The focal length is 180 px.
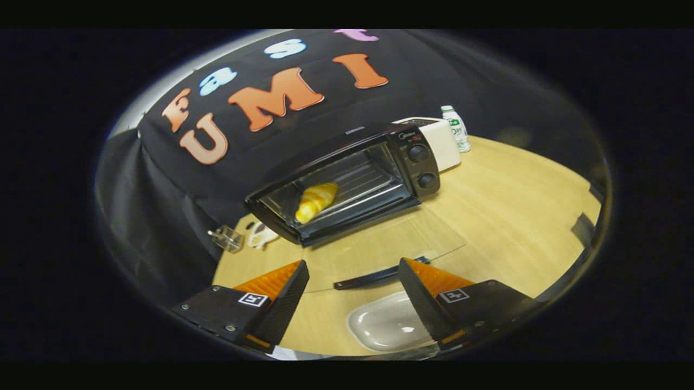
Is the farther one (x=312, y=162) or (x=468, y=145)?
(x=468, y=145)

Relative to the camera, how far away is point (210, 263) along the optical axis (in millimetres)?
706

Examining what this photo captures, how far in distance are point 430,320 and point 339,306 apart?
221 millimetres

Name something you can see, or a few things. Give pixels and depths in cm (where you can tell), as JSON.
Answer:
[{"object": "small white bottle", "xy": [456, 128], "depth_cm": 40.2}, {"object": "black toaster oven", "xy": [379, 162]}, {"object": "wooden table", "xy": [515, 206]}, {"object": "yellow croissant", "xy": [316, 201], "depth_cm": 37.3}, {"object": "clear little cube", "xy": [227, 238]}, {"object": "empty white plate", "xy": [387, 325], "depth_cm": 18.0}]

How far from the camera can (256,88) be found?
1.776 ft

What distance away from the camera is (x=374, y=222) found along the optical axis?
380 millimetres

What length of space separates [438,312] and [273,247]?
19.44 inches

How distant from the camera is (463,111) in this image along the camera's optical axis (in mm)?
690

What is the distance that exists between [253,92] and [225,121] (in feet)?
0.690

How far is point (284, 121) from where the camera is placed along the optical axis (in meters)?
0.674

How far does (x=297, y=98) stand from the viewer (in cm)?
61.6

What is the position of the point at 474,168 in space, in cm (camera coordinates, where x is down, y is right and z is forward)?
(-10.3, 32.5, 37.4)

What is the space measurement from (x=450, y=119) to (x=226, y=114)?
930 millimetres

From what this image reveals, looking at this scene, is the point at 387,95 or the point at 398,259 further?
the point at 387,95

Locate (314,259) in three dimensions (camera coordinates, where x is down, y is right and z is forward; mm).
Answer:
(143, -79, 359)

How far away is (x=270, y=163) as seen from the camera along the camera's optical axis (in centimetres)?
78.6

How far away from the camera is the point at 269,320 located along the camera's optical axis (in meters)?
0.063

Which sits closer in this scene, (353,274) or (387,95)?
(353,274)
